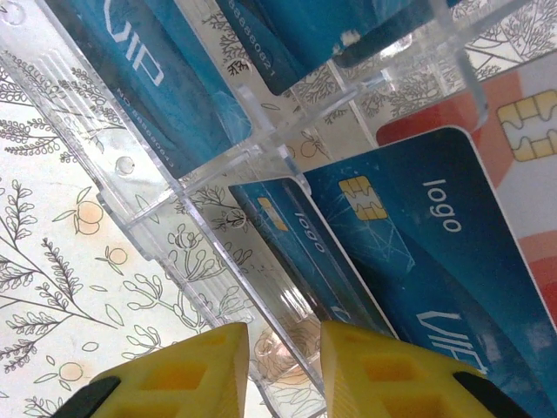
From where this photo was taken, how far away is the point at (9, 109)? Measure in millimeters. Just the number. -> 121
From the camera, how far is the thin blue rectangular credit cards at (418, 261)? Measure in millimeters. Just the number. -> 75
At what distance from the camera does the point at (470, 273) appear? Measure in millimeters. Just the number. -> 67
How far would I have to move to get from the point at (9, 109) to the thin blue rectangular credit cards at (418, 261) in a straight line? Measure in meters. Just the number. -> 0.14
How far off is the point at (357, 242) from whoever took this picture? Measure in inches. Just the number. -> 3
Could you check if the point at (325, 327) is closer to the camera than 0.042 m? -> nope
